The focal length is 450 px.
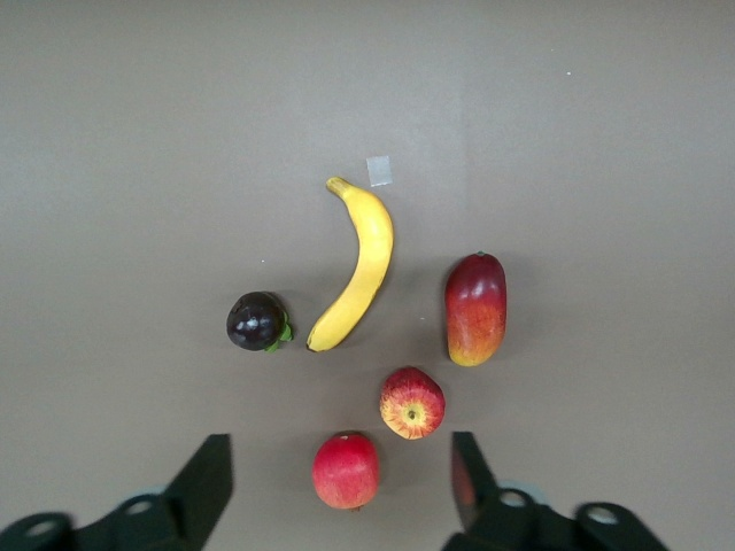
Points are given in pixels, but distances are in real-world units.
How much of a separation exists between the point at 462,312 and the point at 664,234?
0.778 ft

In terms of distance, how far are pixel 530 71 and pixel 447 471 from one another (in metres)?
0.456

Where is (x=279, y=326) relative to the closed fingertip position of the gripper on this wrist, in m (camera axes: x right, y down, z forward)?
(-0.087, -0.013, 0.308)

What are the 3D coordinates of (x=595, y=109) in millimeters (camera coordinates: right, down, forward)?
(229, -175, 451)

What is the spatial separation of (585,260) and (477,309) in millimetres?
142

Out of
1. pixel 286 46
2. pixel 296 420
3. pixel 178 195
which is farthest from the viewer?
pixel 296 420

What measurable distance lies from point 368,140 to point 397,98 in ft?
0.172

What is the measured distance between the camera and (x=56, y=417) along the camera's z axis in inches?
21.45

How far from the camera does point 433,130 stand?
0.463 metres

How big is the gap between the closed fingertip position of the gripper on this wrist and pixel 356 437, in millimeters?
360

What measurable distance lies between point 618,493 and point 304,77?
1.959ft

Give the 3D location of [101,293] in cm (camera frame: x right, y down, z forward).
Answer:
(-31.2, 1.5, 51.2)

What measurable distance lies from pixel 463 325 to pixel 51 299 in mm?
473

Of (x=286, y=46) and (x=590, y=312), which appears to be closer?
(x=286, y=46)

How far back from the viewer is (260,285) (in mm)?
502

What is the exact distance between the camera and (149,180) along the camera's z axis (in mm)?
485

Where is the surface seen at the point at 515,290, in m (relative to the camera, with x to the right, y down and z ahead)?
(0.159, 0.012, 0.490)

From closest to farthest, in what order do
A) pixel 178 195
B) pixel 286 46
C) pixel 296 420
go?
pixel 286 46 → pixel 178 195 → pixel 296 420

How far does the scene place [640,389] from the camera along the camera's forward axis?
0.505 meters

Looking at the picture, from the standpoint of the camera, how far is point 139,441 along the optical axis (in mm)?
546

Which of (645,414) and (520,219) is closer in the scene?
(520,219)

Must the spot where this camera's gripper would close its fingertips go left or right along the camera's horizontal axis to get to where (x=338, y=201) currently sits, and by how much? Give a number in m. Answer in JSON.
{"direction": "left", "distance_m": 0.025}

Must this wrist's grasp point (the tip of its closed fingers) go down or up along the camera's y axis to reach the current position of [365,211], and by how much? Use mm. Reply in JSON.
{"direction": "up", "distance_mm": 132}

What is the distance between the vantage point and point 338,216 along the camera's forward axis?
484 mm

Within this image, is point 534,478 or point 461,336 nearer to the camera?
point 461,336

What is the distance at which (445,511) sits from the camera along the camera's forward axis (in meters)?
0.546

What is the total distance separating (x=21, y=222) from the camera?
0.500 metres
